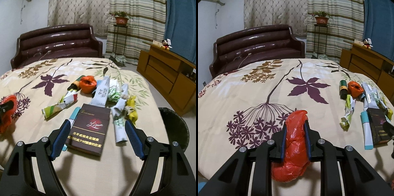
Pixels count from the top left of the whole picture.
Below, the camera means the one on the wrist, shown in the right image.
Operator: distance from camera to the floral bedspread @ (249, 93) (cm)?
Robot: 23.1
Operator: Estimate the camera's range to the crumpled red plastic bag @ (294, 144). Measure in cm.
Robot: 8.4
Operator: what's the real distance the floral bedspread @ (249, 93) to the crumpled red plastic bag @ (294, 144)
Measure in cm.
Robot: 20.3
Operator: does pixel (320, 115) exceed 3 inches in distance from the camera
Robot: Yes.
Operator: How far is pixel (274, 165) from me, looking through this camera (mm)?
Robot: 70
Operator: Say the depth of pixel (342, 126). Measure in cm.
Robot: 15.9
